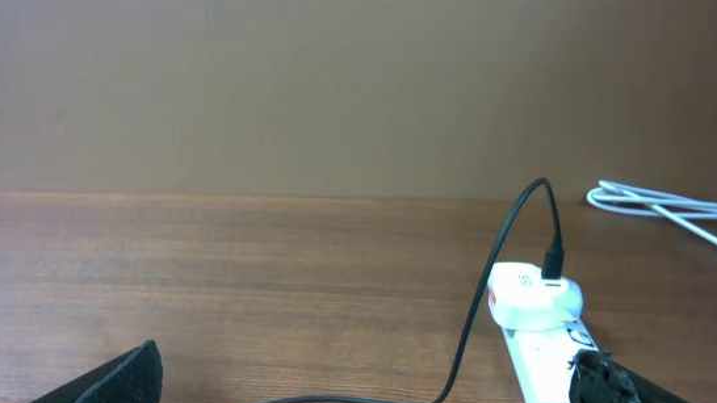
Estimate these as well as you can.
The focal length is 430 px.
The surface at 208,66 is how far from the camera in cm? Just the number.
58.2

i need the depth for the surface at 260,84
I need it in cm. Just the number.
58.9

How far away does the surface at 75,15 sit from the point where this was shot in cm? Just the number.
56.1

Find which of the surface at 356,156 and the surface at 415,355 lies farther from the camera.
surface at 356,156

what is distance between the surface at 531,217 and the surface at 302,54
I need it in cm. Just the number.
38.3

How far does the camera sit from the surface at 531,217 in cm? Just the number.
58.8

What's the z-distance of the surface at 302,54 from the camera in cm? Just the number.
57.1

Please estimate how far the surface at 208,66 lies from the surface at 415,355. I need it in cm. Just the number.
46.1

